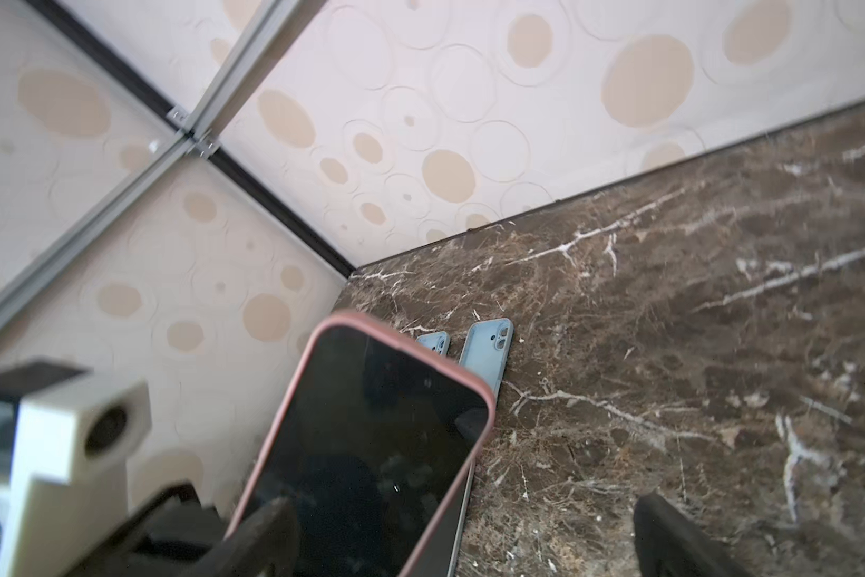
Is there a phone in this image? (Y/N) Y
